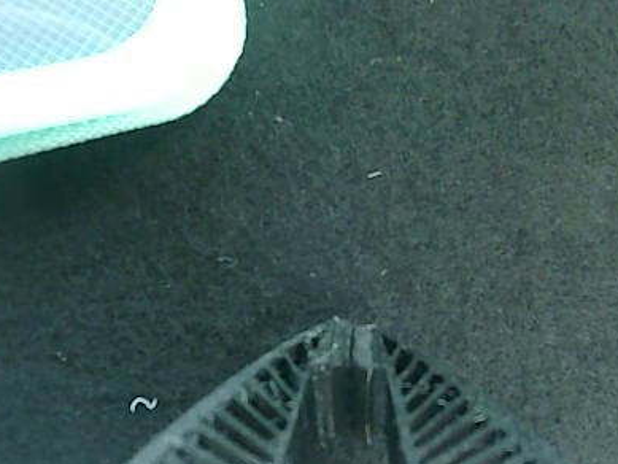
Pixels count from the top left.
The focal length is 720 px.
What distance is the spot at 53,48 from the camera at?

16.7 centimetres.

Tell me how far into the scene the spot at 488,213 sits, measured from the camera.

16.6 centimetres.

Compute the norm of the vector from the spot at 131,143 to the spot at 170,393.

5.8 centimetres.

